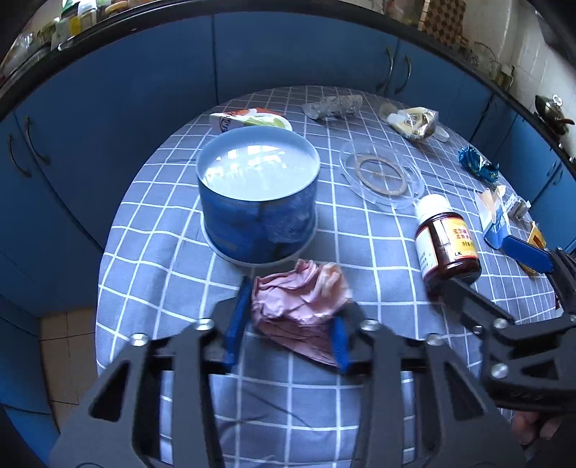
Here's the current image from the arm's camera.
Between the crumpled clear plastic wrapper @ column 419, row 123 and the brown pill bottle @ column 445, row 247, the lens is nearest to the brown pill bottle.
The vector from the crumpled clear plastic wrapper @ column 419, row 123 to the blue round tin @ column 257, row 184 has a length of 25.5 cm.
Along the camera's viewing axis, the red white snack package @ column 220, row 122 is 17.7 cm out.
